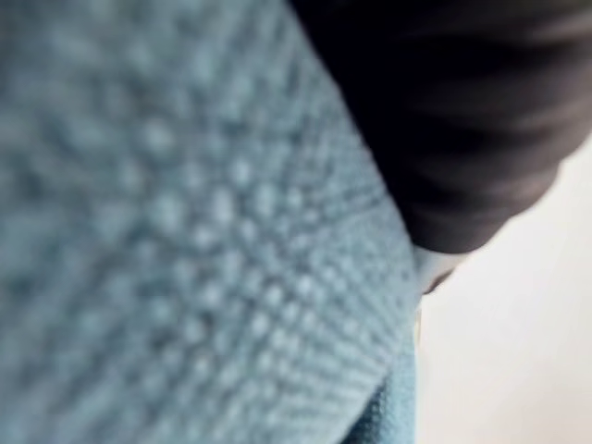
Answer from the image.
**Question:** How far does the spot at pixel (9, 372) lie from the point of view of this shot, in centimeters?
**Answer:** 2.4 cm

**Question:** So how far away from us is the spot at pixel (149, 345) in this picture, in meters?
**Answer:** 0.020 m

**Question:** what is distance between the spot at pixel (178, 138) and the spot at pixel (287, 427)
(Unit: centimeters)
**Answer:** 3.3 cm

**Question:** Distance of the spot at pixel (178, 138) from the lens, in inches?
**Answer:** 0.9 in

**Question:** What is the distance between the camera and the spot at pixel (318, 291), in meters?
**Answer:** 0.035 m

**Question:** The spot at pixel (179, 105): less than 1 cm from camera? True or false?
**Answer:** false

